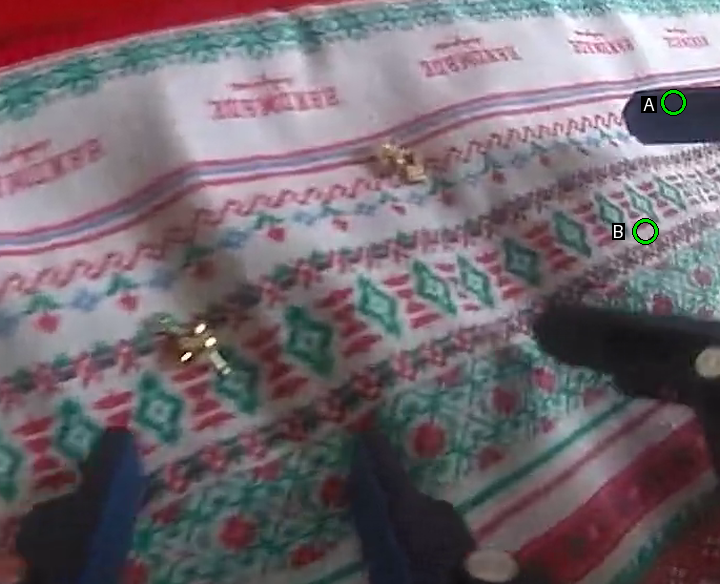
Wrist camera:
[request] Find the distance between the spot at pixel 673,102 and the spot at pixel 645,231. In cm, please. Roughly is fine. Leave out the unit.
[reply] 4
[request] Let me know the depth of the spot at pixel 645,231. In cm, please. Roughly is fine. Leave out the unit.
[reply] 18
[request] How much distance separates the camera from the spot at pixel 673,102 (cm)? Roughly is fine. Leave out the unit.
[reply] 18
